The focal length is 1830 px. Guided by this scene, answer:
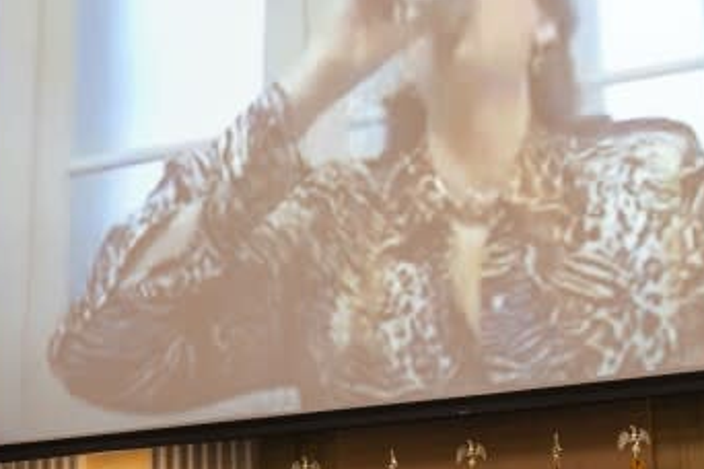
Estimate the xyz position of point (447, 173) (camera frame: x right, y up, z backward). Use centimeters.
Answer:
(47, 30, -899)

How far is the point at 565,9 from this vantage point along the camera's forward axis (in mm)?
8931

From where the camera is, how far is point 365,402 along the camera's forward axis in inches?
351

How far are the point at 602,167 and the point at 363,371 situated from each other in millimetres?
1526

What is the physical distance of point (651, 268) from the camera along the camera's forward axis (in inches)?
334

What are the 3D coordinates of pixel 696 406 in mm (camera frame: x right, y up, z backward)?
(1647, -821, -8724)

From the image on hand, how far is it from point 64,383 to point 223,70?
1864 mm

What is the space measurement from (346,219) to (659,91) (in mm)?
1684

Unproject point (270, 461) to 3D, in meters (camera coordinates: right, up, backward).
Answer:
(-0.43, -1.19, -9.54)

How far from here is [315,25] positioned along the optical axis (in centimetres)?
951

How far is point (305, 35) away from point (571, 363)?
2292 millimetres

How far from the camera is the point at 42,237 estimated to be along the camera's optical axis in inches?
390

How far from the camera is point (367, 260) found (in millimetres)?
9101

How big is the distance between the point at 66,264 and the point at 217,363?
111 cm

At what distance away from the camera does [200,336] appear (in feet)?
30.7

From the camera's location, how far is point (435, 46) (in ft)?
30.1

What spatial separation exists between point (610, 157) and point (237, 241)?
6.55 ft

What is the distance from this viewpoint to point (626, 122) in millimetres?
8689
